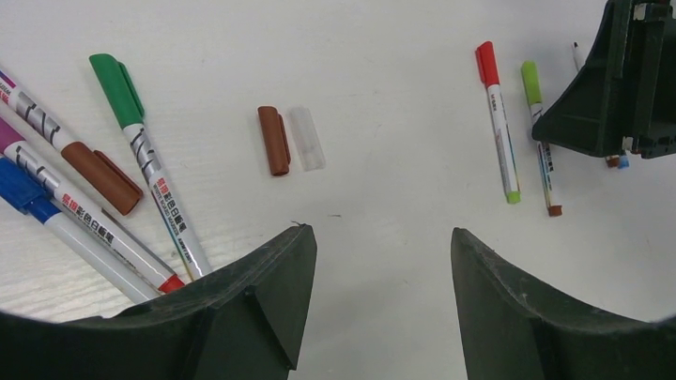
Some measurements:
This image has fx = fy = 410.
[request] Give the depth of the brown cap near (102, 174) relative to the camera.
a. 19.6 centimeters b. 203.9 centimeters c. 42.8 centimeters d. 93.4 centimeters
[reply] a
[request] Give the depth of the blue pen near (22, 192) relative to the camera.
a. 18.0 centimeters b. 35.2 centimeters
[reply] a
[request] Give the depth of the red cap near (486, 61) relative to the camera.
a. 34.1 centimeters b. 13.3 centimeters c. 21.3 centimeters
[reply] a
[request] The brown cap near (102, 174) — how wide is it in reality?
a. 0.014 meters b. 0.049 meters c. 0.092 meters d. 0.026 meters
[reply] a
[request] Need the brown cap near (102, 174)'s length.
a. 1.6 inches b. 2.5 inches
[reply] a
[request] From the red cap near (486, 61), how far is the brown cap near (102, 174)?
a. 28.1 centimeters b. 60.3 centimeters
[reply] a
